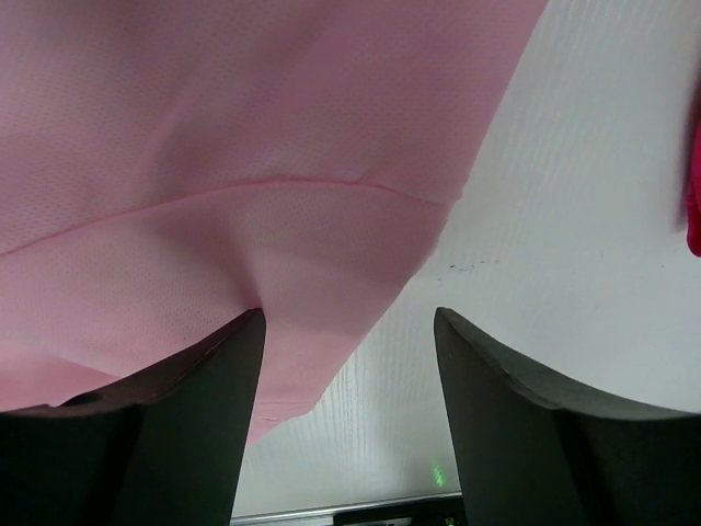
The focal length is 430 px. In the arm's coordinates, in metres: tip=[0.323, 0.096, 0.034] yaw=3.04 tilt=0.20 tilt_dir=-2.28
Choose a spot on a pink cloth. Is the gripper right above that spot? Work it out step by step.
Pink cloth: pixel (213, 159)
Where the gripper would land: (343, 287)
Offset right in the image ≈ -0.037 m
Offset up in the image ≈ 0.054 m
Image right, in the arm's axes = (cos(yaw), sin(yaw)) = (cos(3.04), sin(3.04)) = (-0.995, 0.101)
Image up, in the arm's axes = (-sin(yaw), cos(yaw)) = (-0.101, -0.995)
Move = offset right * image right + offset up * image up = -0.037 * (-0.995, 0.101) + 0.054 * (-0.101, -0.995) = (0.031, -0.057) m
Target = tip + move = (0.323, 0.096) + (0.031, -0.057) = (0.354, 0.039) m
Length of the move = sqrt(0.031^2 + (-0.057)^2) = 0.065 m
Lined up (within 0.02 m)? 0.065 >= 0.02, so no
